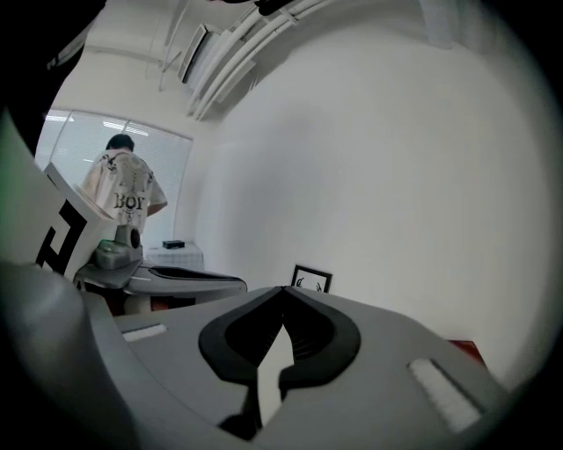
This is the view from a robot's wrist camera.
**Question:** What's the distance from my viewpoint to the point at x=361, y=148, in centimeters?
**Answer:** That's 40 cm.

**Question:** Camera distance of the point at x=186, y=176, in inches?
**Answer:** Close to 66 in.

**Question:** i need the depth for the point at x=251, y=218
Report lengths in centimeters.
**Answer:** The camera is 79 cm from the point at x=251, y=218.

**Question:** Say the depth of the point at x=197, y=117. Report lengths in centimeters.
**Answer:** Close to 158 cm.

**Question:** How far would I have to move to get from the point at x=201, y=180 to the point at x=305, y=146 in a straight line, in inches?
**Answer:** Somewhere around 74 in.

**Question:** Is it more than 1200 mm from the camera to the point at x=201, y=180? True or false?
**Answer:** true

